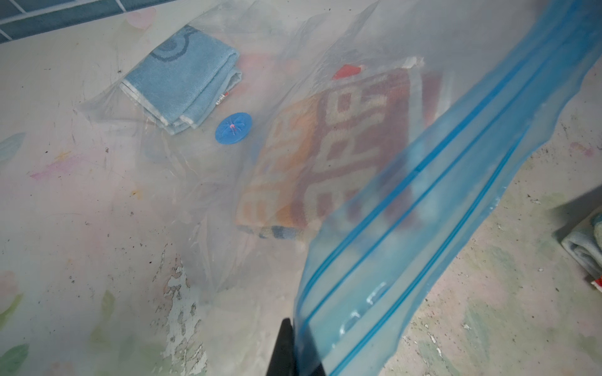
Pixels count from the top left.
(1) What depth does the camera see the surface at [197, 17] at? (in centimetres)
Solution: The camera is 35.4 cm from the surface at [197, 17].
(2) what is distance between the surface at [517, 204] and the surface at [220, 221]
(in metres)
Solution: Approximately 0.371 m.
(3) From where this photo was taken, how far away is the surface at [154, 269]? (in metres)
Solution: Its depth is about 0.253 m.
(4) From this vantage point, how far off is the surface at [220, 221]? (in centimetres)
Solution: 26.5 cm from the camera.
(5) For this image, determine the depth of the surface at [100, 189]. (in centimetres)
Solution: 28.1 cm.
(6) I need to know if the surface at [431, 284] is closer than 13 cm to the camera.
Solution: no
